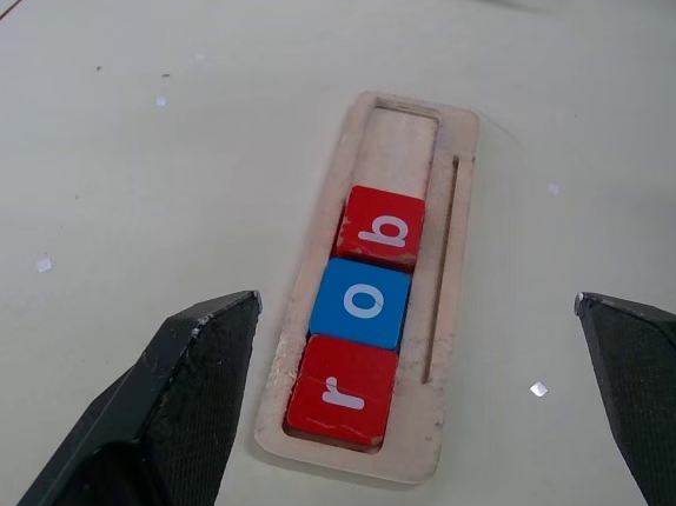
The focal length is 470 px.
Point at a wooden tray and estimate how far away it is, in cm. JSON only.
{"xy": [404, 146], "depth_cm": 20.8}
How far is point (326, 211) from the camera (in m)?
0.187
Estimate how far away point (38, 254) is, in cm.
17.2
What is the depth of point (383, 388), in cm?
15.1
